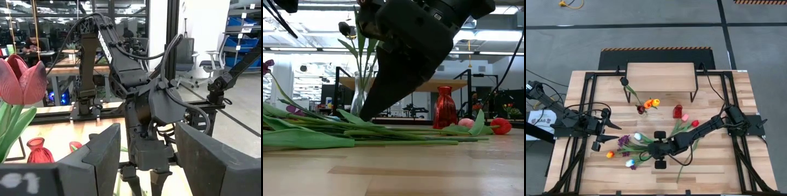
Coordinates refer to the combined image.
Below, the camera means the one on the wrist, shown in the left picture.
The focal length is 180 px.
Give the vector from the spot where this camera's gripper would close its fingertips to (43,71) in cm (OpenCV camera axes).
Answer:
(-10.0, -4.7, 6.9)

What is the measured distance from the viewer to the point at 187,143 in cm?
8.5

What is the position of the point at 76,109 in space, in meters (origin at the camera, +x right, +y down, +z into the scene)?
(-0.237, 0.050, 0.782)

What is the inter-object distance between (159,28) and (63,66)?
2.836m

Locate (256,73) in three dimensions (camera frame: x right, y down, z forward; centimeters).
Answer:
(356.0, -68.1, 486.0)

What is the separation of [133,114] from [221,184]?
277mm

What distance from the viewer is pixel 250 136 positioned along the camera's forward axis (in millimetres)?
2116

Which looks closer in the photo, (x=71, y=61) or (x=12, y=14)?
(x=71, y=61)

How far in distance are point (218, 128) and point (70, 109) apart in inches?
83.22

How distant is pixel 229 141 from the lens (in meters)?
2.033

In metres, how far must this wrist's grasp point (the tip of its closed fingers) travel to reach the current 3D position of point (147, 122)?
0.205

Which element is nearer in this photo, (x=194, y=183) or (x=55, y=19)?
(x=194, y=183)

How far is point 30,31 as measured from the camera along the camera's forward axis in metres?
3.870

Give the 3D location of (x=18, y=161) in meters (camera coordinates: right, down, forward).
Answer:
(-0.322, 0.180, 0.504)

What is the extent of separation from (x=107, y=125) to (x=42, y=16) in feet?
13.671

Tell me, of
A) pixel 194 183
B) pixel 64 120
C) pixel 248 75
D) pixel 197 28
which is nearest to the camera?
pixel 194 183

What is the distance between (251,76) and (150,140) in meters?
5.618

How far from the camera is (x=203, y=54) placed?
3.789 m

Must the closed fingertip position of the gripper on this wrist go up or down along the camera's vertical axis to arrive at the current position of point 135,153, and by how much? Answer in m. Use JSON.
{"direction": "down", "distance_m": 0.071}

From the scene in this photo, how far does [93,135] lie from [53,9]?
4.261 metres

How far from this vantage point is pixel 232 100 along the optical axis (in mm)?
3225

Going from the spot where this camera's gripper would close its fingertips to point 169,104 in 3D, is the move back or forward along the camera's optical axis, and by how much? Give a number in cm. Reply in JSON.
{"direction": "forward", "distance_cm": 16.7}

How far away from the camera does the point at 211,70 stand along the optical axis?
362.6 cm

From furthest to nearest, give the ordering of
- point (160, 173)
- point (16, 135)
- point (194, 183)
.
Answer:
point (160, 173), point (16, 135), point (194, 183)

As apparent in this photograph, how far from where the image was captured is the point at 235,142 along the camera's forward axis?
6.619 ft

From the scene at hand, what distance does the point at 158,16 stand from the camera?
4.098 m
